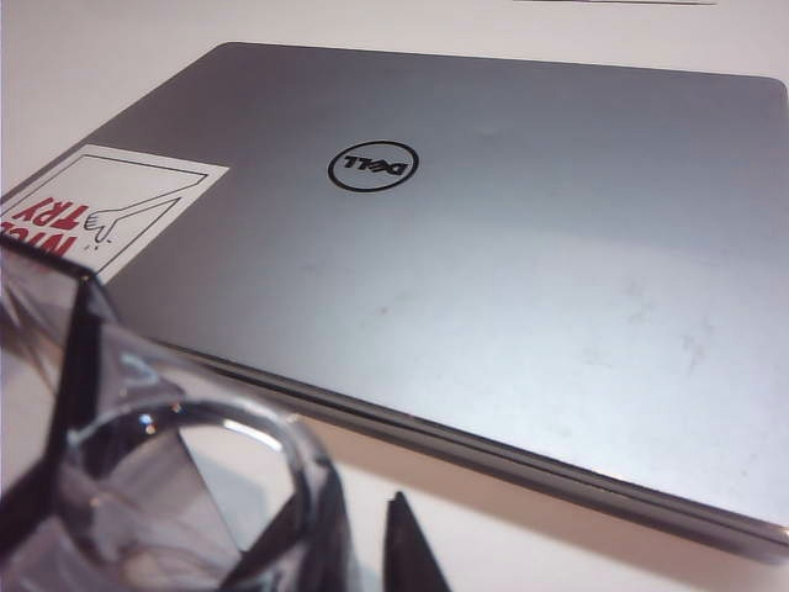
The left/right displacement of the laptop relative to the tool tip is 4.4 cm right.
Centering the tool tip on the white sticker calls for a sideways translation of 12.7 cm left.
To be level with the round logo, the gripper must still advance 17.5 cm.
